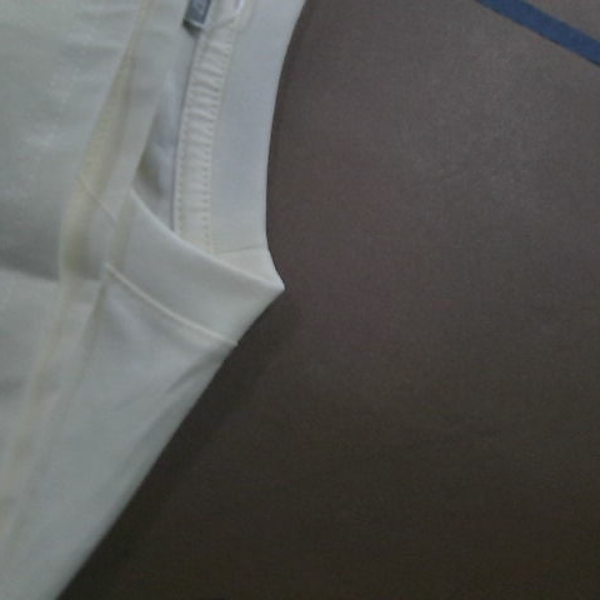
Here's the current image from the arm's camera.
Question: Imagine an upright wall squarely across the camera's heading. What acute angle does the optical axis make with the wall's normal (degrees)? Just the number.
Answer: 78

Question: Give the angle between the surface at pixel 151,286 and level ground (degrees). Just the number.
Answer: 2

